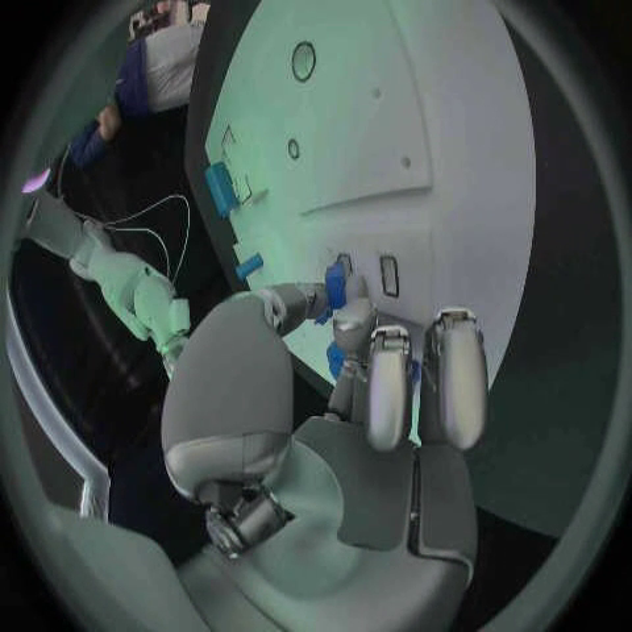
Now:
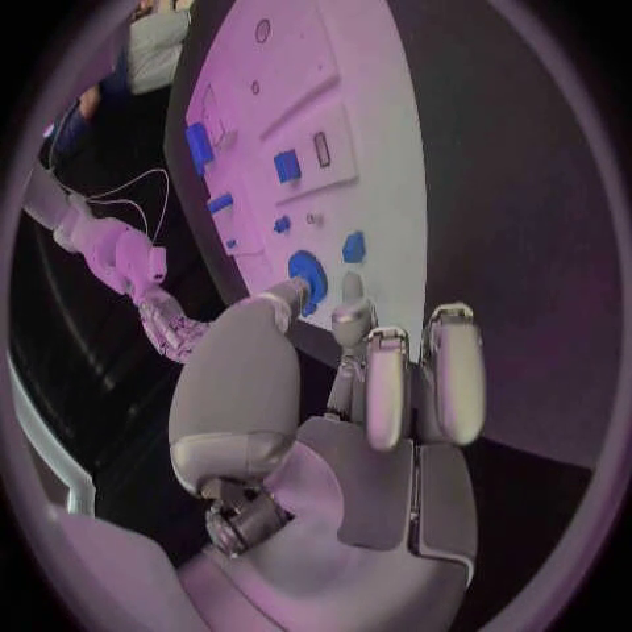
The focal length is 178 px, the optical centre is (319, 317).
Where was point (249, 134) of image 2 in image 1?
[284, 202]
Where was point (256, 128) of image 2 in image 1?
[295, 203]
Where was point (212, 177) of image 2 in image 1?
[238, 223]
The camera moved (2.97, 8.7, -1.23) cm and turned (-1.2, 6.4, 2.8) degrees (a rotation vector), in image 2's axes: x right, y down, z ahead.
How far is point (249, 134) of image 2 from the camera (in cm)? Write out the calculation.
In image 1: (284, 202)
Lens distortion: too large to triangulate
Estimated depth ≈ 16.2 cm
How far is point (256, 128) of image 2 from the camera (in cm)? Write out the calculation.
In image 1: (295, 203)
Lens distortion: too large to triangulate
Estimated depth ≈ 14.6 cm
